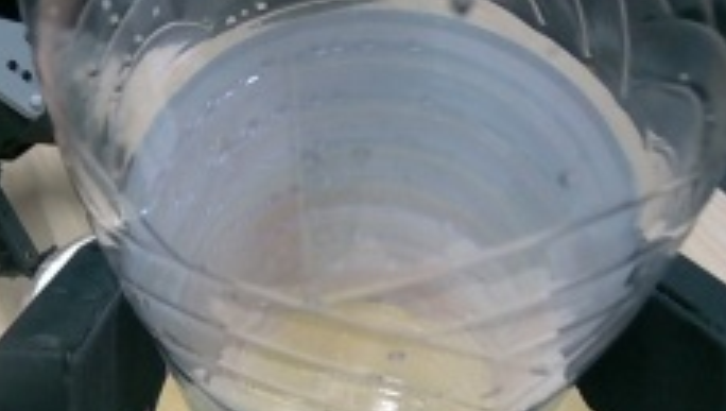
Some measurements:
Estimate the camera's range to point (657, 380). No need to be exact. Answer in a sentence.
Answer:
I'd say 84 millimeters.
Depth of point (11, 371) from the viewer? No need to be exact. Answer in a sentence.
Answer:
Its depth is about 64 millimeters.
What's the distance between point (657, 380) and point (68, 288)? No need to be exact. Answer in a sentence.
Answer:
My estimate is 70 millimeters.
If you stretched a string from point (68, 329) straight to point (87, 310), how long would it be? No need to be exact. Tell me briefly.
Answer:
Just about 5 millimeters.
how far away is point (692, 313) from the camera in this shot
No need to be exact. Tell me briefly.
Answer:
Depth: 80 millimeters.
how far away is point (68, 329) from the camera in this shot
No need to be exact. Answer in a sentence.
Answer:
Point (68, 329) sits about 69 millimeters away.
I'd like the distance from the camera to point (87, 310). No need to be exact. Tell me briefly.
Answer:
About 74 millimeters.
